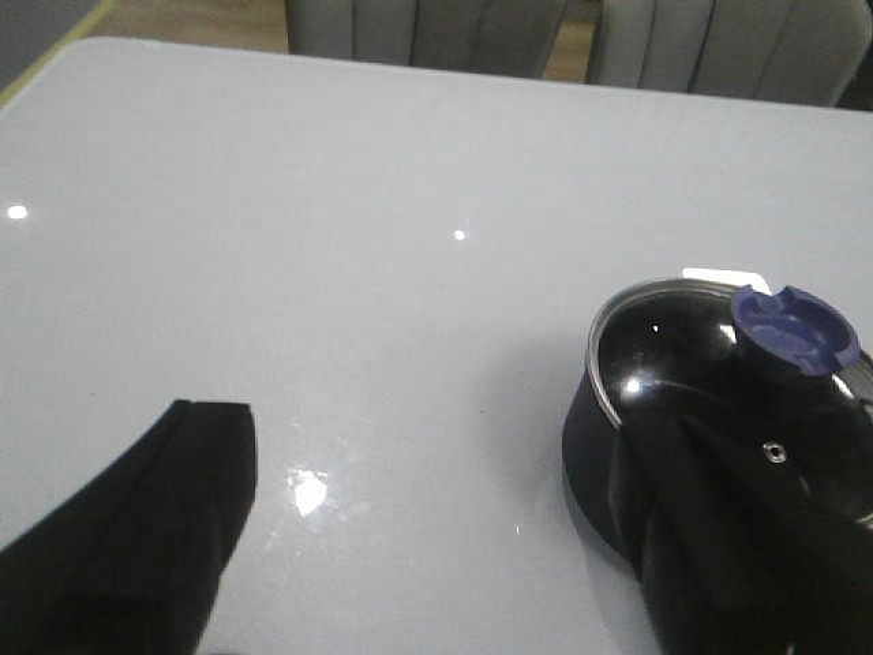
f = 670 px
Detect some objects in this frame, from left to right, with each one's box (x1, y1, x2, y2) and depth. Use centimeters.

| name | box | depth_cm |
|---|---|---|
| gray chair | [286, 0, 566, 78] | 117.2 |
| black metal pot | [563, 280, 873, 655] | 9.6 |
| gray chair | [588, 0, 873, 105] | 117.6 |

